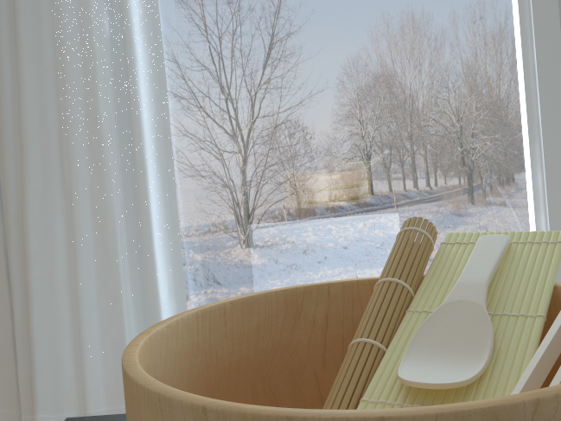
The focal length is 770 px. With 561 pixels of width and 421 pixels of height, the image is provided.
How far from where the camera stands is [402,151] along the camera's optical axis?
6.27ft

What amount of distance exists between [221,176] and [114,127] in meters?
0.30

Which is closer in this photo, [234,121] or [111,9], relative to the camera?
[111,9]

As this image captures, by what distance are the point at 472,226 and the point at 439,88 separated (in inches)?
14.0

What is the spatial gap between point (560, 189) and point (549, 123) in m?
0.17

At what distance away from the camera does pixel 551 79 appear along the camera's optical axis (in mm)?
1845

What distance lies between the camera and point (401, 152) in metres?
1.91

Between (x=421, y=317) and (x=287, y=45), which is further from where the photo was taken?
(x=287, y=45)

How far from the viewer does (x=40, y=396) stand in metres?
1.75

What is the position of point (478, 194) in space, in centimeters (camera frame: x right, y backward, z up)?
(50, -191, 4)

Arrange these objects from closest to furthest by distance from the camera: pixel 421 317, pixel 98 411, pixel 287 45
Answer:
pixel 421 317
pixel 98 411
pixel 287 45

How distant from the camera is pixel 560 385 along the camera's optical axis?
0.41 metres

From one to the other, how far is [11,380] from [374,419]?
5.27ft

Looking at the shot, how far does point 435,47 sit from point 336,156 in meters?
0.37

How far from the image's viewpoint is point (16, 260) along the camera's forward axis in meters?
1.76

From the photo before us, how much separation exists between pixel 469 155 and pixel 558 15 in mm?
401

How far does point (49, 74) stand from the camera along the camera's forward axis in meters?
1.75

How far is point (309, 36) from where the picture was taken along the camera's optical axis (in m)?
1.89

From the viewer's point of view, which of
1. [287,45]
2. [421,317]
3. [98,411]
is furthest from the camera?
[287,45]

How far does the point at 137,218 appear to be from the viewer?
178cm

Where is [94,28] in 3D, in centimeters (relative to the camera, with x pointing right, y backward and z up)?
(-43, -173, 42)

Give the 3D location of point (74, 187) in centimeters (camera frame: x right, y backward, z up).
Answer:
(-47, -175, 5)

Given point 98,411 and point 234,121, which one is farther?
point 234,121
